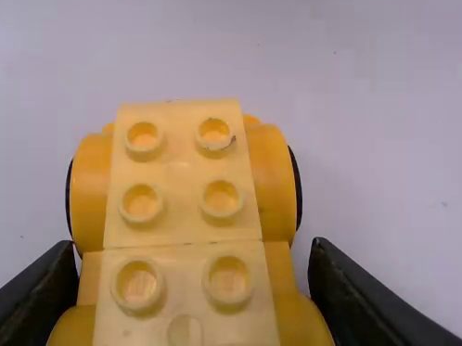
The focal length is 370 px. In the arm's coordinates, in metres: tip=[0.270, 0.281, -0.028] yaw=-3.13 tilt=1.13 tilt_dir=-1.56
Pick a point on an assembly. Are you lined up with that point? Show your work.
Assembly: pixel (184, 207)
Spot straight below the gripper: (194, 261)
Error right in the picture ≈ -0.002 m
Error up in the picture ≈ 0.000 m
Picture right, in the arm's axes = (cos(yaw), sin(yaw)) = (cos(-3.13), sin(-3.13)) = (-1.000, -0.012)
Picture up, in the arm's axes = (-sin(yaw), cos(yaw)) = (0.012, -1.000)
Move = error right × picture right + error up × picture up = -0.002 × (-1.000, -0.012) + 0.000 × (0.012, -1.000) = (0.002, 0.000) m
New position = tip + move = (0.270, 0.281) + (0.002, 0.000) = (0.272, 0.281) m
Distance to move = √(0.002² + 0.000²) = 0.002 m
Lined up (within 0.02 m)? 0.002 < 0.02, so yes
